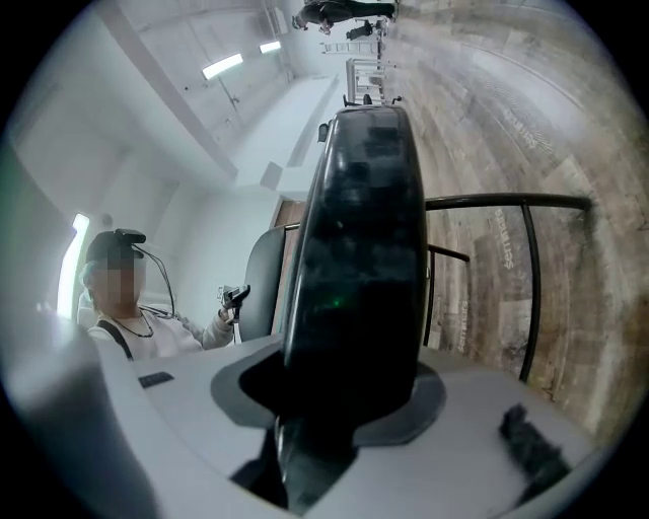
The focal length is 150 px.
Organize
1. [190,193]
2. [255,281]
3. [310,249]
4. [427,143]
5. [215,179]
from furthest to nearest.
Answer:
[190,193]
[215,179]
[427,143]
[255,281]
[310,249]

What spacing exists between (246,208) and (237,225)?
26.8 cm

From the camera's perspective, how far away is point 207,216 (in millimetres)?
1982

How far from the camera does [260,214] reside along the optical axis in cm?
180.4

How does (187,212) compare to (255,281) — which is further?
(187,212)

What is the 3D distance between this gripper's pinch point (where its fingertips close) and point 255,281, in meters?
0.492

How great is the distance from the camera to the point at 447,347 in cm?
46.5

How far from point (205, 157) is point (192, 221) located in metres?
1.193

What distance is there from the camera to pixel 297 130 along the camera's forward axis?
88.69 inches

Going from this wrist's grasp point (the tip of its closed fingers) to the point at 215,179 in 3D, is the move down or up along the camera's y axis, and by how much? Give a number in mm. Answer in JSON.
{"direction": "up", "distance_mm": 1194}

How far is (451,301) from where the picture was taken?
509 mm

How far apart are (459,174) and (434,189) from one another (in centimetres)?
25.2

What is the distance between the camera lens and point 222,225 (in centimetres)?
186.7

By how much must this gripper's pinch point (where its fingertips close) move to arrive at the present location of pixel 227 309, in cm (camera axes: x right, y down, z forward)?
(-38.9, 14.7, 42.9)

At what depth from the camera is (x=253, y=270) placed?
1.811 feet

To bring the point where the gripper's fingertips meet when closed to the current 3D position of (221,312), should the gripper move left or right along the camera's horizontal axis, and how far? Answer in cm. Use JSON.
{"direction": "left", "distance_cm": 42.8}

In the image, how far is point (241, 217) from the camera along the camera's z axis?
6.046ft

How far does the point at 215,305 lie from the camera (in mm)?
1559

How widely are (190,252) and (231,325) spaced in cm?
213.3

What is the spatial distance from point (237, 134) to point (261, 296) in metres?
3.990

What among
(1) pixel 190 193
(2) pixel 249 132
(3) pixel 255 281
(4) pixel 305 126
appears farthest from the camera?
(2) pixel 249 132

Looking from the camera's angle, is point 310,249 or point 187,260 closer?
point 310,249

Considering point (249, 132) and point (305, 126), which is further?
point (249, 132)

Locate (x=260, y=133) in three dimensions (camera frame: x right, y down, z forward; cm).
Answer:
(-136.2, -258.9, 245.8)

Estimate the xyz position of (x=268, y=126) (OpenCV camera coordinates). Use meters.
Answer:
(-1.232, -2.814, 2.501)

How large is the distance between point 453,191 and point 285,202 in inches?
73.83

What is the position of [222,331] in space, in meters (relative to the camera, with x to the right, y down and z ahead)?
(-0.445, 0.309, 0.545)
